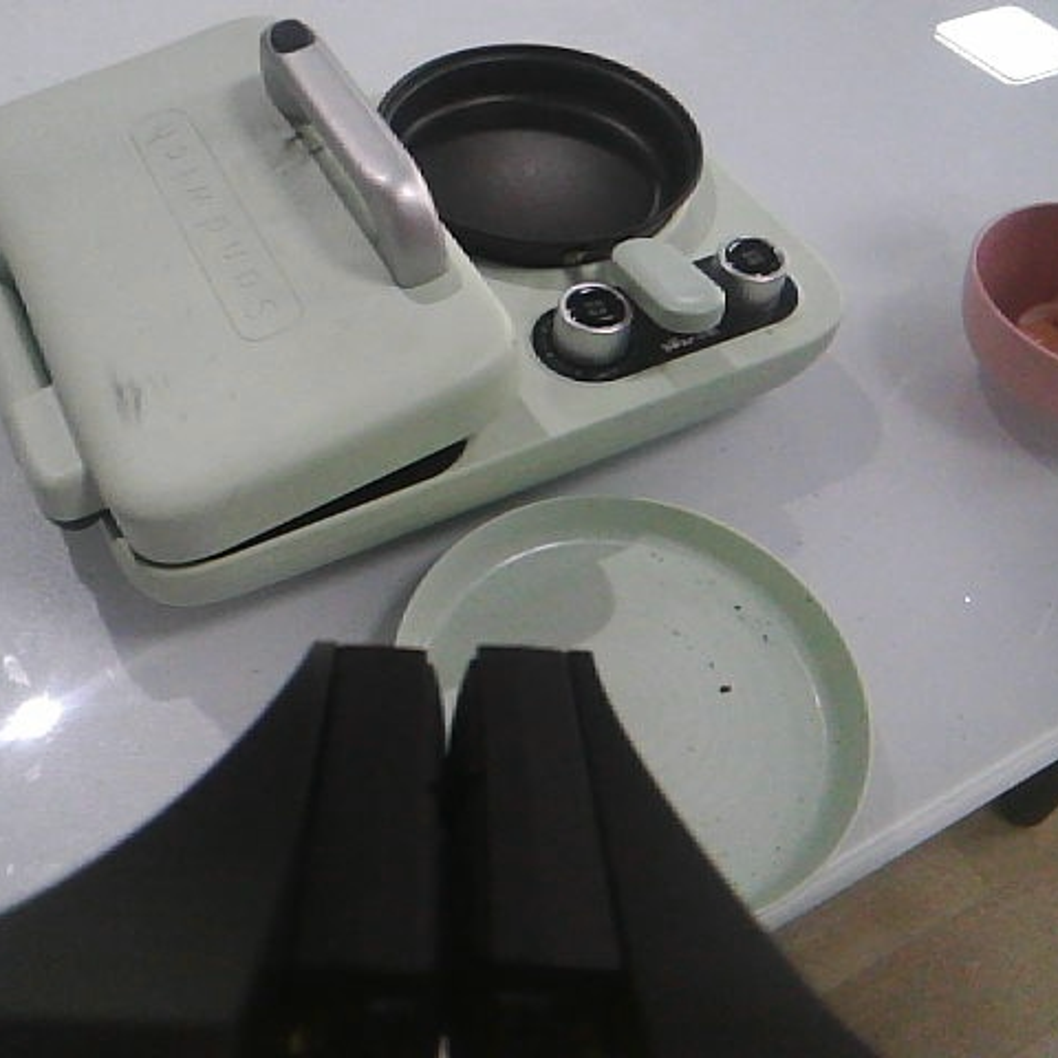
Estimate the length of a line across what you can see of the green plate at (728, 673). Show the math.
Real size ≈ 18.2 cm
Edge pixels: (470, 533), (860, 799)
Apparent size = sqrt((860 - 470)^2 + (799 - 533)^2) = 472 px
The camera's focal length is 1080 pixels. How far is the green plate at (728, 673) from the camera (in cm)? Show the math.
Depth = focal length * real size / apparent size = 1080 * 18.2 / 472 = 41.6 cm
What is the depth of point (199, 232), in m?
0.441
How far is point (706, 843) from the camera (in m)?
0.400
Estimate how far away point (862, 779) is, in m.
0.405
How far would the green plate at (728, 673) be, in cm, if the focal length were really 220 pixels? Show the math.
Depth = focal length * real size / apparent size = 220 * 18.2 / 472 = 8.5 cm
